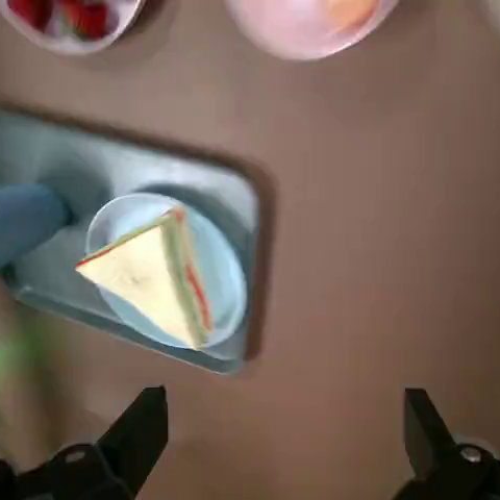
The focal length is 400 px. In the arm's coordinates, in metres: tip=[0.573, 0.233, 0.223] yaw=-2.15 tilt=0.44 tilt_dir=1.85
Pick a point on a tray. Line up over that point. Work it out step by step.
Tray: pixel (93, 169)
Going straight down, the gripper lands at: (377, 209)
Gap right in the image: about -0.287 m
Gap up in the image: about 0.019 m
Image right, in the arm's axes = (cos(yaw), sin(yaw)) = (cos(-2.15), sin(-2.15)) = (-0.547, -0.837)
Image up, in the arm's axes = (-sin(yaw), cos(yaw)) = (0.837, -0.547)
Move = gap right * image right + gap up * image up = -0.287 * (-0.547, -0.837) + 0.019 * (0.837, -0.547) = (0.173, 0.230) m
Target = tip + move = (0.573, 0.233) + (0.173, 0.230) = (0.746, 0.463) m
Length of the move = sqrt(0.173^2 + 0.230^2) = 0.288 m
Lined up before moving (within 0.02 m)? 0.288 >= 0.02, so no
